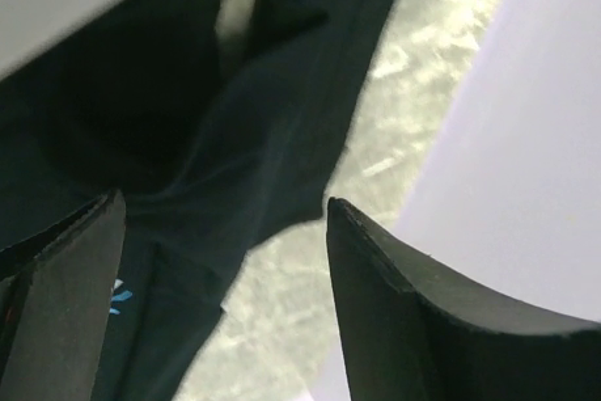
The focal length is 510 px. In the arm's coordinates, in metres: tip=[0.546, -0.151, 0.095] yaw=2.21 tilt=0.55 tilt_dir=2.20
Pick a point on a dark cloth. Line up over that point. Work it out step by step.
Dark cloth: at (218, 163)
Going straight down, the gripper lands at: (129, 58)
Error right in the picture ≈ 0.020 m
Error up in the picture ≈ -0.046 m
Picture right, in the arm's axes = (cos(yaw), sin(yaw)) = (cos(2.21), sin(2.21)) = (-0.597, 0.803)
Picture up, in the arm's axes = (-sin(yaw), cos(yaw)) = (-0.803, -0.597)
Move = error right × picture right + error up × picture up = 0.020 × (-0.597, 0.803) + (-0.046) × (-0.803, -0.597) = (0.025, 0.044) m
Goal = tip + move = (0.546, -0.151) + (0.025, 0.044) = (0.571, -0.107) m
Length of the move = √(0.025² + 0.044²) = 0.051 m
Lined up before moving (within 0.02 m)? 0.051 ≥ 0.02, so no
